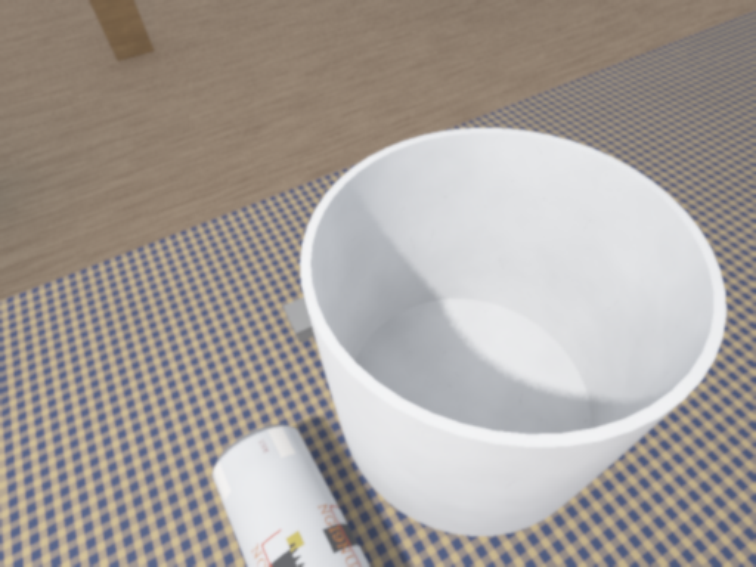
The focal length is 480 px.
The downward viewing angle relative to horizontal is 52°.
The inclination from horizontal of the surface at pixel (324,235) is 89°.
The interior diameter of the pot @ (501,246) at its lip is 167 millimetres.
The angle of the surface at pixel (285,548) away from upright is 81°.
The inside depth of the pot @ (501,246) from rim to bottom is 150 millimetres.
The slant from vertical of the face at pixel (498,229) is 1°.
